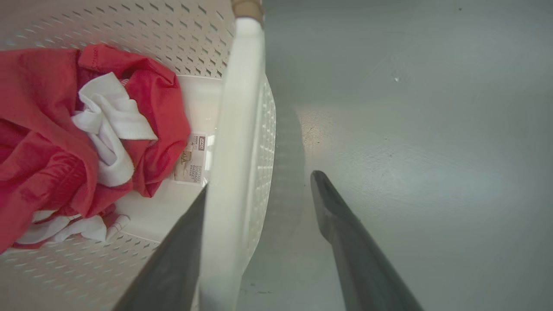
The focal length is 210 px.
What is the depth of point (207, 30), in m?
0.15
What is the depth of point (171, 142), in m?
0.20
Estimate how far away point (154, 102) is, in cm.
19.2
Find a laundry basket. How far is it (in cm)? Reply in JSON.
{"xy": [74, 274], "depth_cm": 17.0}
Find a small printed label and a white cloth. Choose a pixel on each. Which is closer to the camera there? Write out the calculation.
Small printed label: at (187, 174), depth ≈ 22.2 cm
White cloth: at (110, 120), depth ≈ 16.6 cm
Depths: 16.6 < 22.2
Closer to the camera: white cloth
